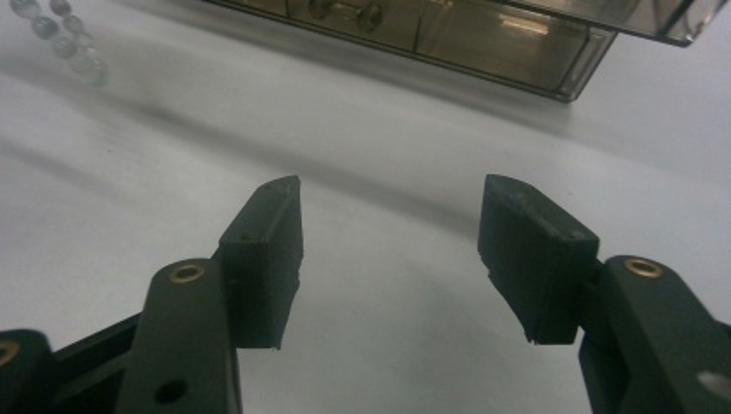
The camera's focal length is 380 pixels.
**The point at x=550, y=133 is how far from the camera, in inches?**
6.6 inches

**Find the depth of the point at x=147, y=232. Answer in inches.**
4.9 inches

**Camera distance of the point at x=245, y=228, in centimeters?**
7.6 centimeters

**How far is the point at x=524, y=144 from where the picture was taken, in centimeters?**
16.2 centimeters

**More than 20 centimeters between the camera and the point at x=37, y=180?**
no

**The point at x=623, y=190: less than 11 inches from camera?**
yes

